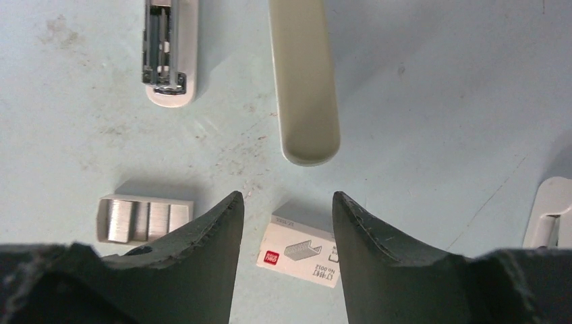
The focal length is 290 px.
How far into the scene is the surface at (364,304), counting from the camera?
8.5 cm
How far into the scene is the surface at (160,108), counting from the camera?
18.8 cm
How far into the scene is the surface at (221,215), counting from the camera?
10.6 cm
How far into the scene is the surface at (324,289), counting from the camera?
20.6 cm
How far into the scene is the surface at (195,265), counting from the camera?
7.4 cm
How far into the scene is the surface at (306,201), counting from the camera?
19.9 cm
